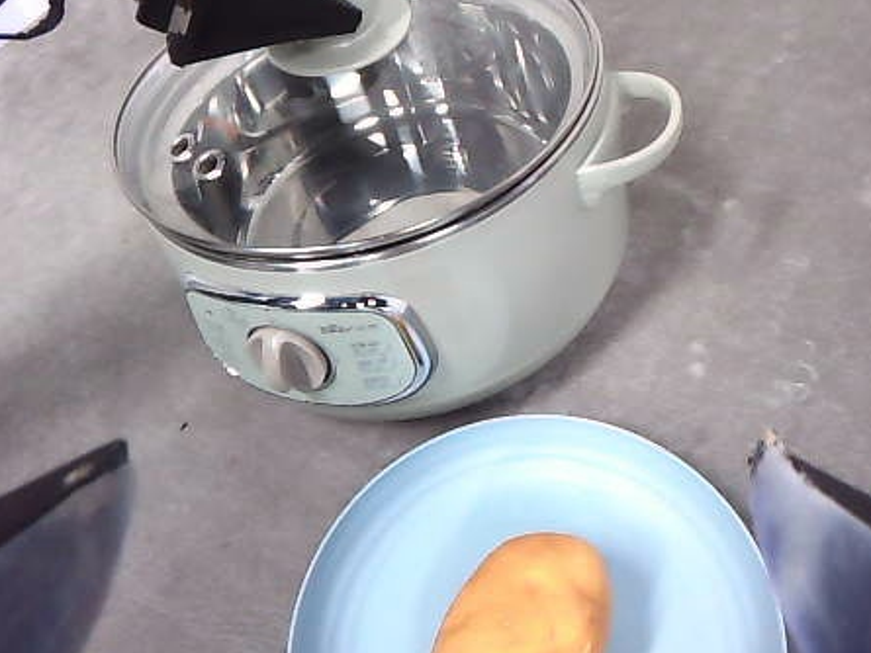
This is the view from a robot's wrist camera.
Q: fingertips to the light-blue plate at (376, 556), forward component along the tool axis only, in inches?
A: 8.7 inches
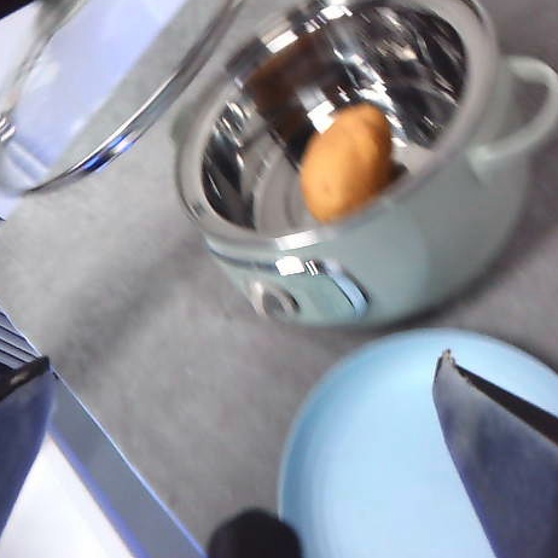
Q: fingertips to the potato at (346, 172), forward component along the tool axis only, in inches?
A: 10.4 inches
